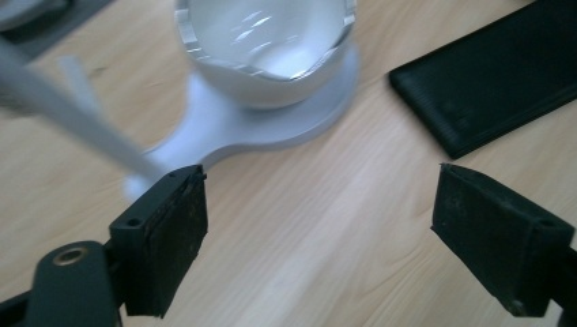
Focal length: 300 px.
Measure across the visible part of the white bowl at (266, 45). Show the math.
Actual size ≈ 11.0 cm
Edges: (189, 54), (343, 54)
Size in pixels = 343 - 189 = 154 px
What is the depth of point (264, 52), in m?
0.290
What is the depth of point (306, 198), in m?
0.238
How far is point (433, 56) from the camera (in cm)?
25.8
